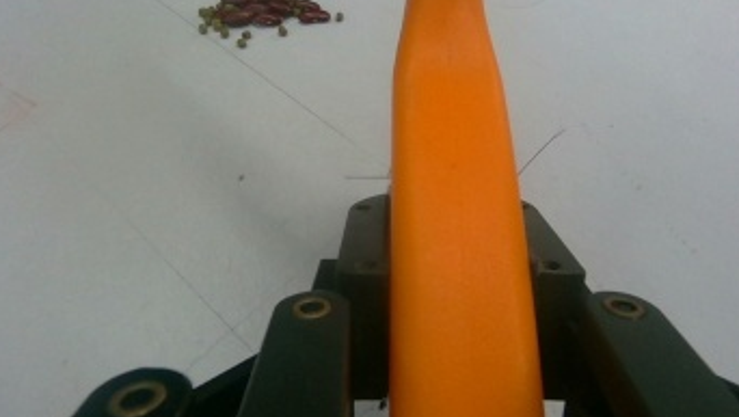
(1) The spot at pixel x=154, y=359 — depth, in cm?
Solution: 16.6 centimetres
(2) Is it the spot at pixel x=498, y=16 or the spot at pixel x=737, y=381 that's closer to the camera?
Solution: the spot at pixel x=737, y=381
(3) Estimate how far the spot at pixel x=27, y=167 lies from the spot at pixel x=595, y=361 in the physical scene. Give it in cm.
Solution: 23.1 centimetres
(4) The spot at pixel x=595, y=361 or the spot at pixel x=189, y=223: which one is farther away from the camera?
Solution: the spot at pixel x=189, y=223
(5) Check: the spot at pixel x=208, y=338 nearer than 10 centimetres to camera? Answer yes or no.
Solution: no
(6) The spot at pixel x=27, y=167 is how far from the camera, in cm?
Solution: 20.8 centimetres
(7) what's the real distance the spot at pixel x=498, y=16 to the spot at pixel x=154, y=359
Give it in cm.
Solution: 24.7 centimetres
